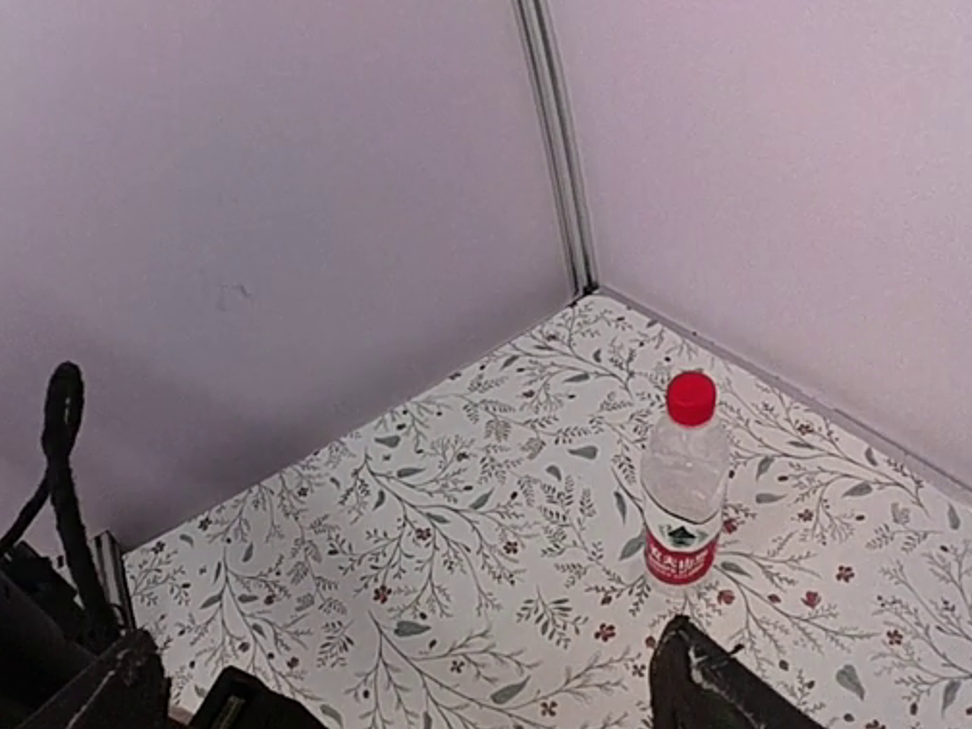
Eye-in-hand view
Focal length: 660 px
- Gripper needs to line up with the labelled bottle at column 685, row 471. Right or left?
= right
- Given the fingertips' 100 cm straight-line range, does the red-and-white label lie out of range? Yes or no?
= no
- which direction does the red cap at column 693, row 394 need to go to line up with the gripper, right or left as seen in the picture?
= left
